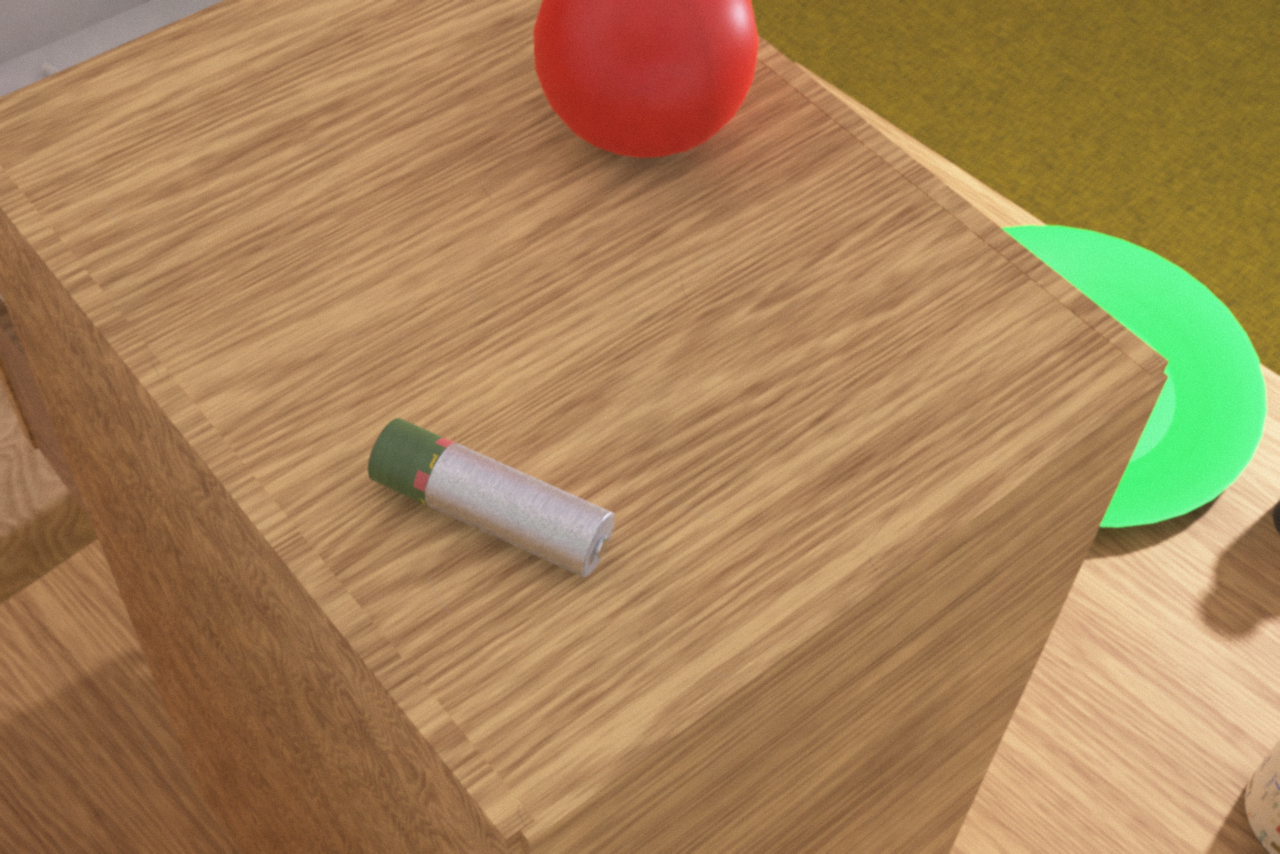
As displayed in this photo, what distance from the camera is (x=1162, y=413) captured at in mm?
1101

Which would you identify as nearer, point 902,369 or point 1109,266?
point 902,369

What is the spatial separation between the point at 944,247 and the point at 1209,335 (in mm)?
681

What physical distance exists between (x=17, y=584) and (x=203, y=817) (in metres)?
0.431

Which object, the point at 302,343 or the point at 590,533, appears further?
the point at 302,343

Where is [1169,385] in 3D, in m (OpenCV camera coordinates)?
(0.354, -0.028, 1.116)

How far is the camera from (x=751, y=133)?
0.543 metres

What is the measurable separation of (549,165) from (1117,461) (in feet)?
0.653

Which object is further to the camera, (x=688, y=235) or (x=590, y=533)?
(x=688, y=235)

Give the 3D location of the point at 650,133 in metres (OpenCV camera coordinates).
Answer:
(0.003, -0.088, 0.501)

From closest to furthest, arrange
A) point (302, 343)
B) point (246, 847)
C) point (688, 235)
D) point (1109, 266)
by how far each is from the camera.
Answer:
point (302, 343), point (688, 235), point (246, 847), point (1109, 266)

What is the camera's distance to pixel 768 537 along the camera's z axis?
447 mm

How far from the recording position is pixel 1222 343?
1.124m

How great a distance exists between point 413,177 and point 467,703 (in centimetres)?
18.6

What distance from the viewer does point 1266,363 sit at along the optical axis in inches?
79.03

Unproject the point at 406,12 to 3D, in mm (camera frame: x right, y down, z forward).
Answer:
(-80, -142, 573)

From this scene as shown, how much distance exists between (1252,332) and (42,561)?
1.442m

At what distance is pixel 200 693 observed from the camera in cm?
70.4

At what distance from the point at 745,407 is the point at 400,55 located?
183 millimetres

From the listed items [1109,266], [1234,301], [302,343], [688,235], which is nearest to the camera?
[302,343]

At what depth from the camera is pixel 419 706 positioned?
412mm

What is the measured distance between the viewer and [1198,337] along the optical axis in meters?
1.131

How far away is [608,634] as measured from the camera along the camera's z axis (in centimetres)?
42.7
